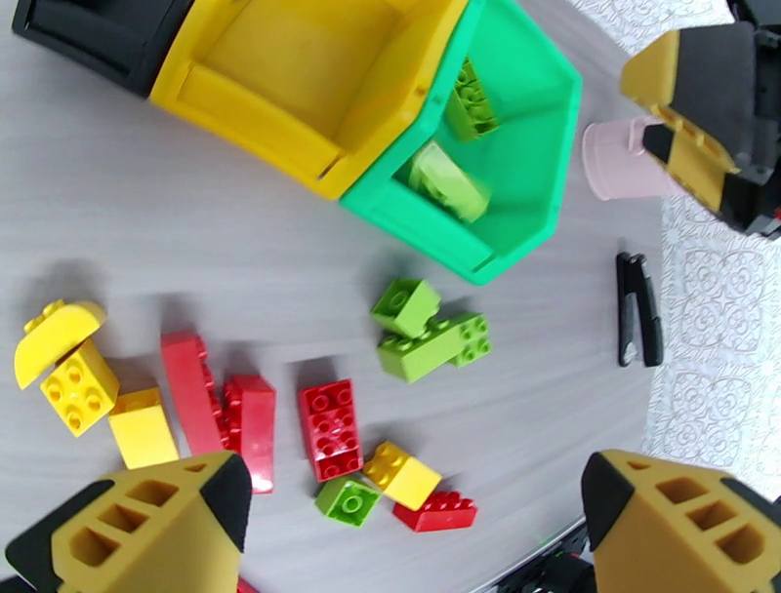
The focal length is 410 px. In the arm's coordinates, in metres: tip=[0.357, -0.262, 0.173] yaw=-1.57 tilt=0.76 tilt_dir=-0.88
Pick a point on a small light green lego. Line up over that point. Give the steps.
Small light green lego: pixel (346, 498)
Going straight down, the gripper lands at: (240, 366)
Gap right in the picture ≈ 0.057 m
Gap up in the picture ≈ -0.093 m
Picture right, in the arm's axes = (cos(yaw), sin(yaw)) = (cos(-1.57), sin(-1.57)) = (0.001, -1.000)
Picture up, in the arm's axes = (-sin(yaw), cos(yaw)) = (1.000, 0.001)
Move = gap right * picture right + gap up * picture up = 0.057 * (0.001, -1.000) + (-0.093) * (1.000, 0.001) = (-0.093, -0.057) m
Target = tip + move = (0.357, -0.262) + (-0.093, -0.057) = (0.264, -0.319) m
Distance to move = sqrt((-0.093)^2 + (-0.057)^2) = 0.109 m
Lined up to begin with (within 0.02 m)? 0.109 >= 0.02, so no
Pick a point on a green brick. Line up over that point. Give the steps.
Green brick: pixel (408, 359)
Going straight down, the gripper lands at: (240, 366)
Gap right in the picture ≈ 0.096 m
Gap up in the picture ≈ 0.001 m
Picture right, in the arm's axes = (cos(yaw), sin(yaw)) = (cos(-1.57), sin(-1.57)) = (0.001, -1.000)
Picture up, in the arm's axes = (-sin(yaw), cos(yaw)) = (1.000, 0.001)
Move = gap right * picture right + gap up * picture up = 0.096 * (0.001, -1.000) + 0.001 * (1.000, 0.001) = (0.001, -0.096) m
Target = tip + move = (0.357, -0.262) + (0.001, -0.096) = (0.358, -0.358) m
Distance to move = sqrt(0.001^2 + (-0.096)^2) = 0.096 m
Lined up to begin with (within 0.02 m)? 0.096 >= 0.02, so no
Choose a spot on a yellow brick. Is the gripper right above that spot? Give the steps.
Yellow brick: pixel (137, 418)
Going straight down, the gripper lands at: (240, 366)
Gap right in the picture ≈ -0.065 m
Gap up in the picture ≈ -0.017 m
Picture right, in the arm's axes = (cos(yaw), sin(yaw)) = (cos(-1.57), sin(-1.57)) = (0.001, -1.000)
Picture up, in the arm's axes = (-sin(yaw), cos(yaw)) = (1.000, 0.001)
Move = gap right * picture right + gap up * picture up = -0.065 * (0.001, -1.000) + (-0.017) * (1.000, 0.001) = (-0.017, 0.065) m
Target = tip + move = (0.357, -0.262) + (-0.017, 0.065) = (0.340, -0.197) m
Distance to move = sqrt((-0.017)^2 + 0.065^2) = 0.067 m
Lined up (within 0.02 m)? 0.067 >= 0.02, so no
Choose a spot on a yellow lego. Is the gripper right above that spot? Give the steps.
Yellow lego: pixel (405, 480)
Going straight down, the gripper lands at: (240, 366)
Gap right in the picture ≈ 0.096 m
Gap up in the picture ≈ -0.084 m
Picture right, in the arm's axes = (cos(yaw), sin(yaw)) = (cos(-1.57), sin(-1.57)) = (0.001, -1.000)
Picture up, in the arm's axes = (-sin(yaw), cos(yaw)) = (1.000, 0.001)
Move = gap right * picture right + gap up * picture up = 0.096 * (0.001, -1.000) + (-0.084) * (1.000, 0.001) = (-0.084, -0.096) m
Target = tip + move = (0.357, -0.262) + (-0.084, -0.096) = (0.273, -0.358) m
Distance to move = sqrt((-0.084)^2 + (-0.096)^2) = 0.128 m
Lined up (within 0.02 m)? 0.128 >= 0.02, so no
